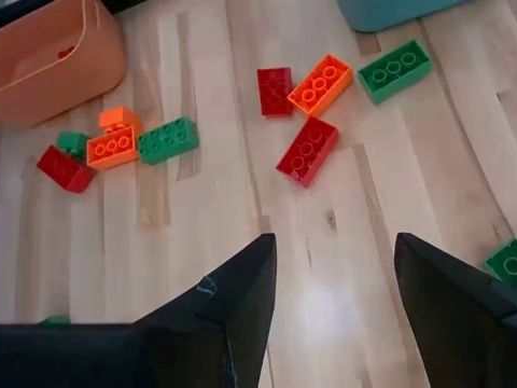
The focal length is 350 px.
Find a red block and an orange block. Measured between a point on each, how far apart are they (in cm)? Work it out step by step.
Red block: at (316, 140), depth ≈ 34.0 cm
Orange block: at (325, 82), depth ≈ 35.5 cm
Gap in the image plane ≈ 6.2 cm
Depth gap = 35.5 − 34.0 = 1.5 cm
Total distance = √(gap in the image plane² + depth gap²) = √(6.2² + 1.5²) = 6.4 cm
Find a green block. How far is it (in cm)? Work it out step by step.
Pixel: (402, 68)
Opposite edges: (365, 88), (426, 54)
Size in pixels = √((426 − 365)² + (88 − 54)²) = 70 px
Actual size ≈ 6.6 cm
Distance from the camera = focal length × actual size ÷ size in pixels = 350 × 6.6 ÷ 70 = 33.0 cm
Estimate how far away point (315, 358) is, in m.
0.31
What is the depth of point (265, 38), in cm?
41.6
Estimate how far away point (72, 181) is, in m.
0.40
